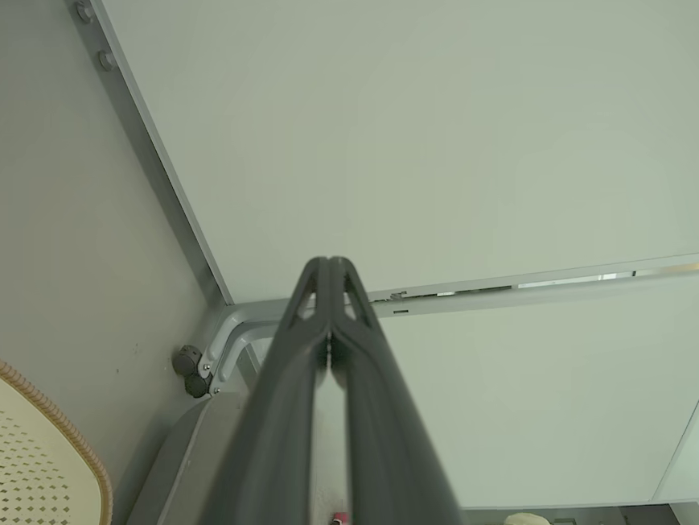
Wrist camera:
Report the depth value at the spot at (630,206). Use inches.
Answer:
30.5
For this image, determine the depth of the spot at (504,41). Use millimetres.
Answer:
617
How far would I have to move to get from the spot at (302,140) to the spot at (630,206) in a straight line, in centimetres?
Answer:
63.8
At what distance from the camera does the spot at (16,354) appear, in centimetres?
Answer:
48.4
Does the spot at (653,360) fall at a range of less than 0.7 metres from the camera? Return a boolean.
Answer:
false
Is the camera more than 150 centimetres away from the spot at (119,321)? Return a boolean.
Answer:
false
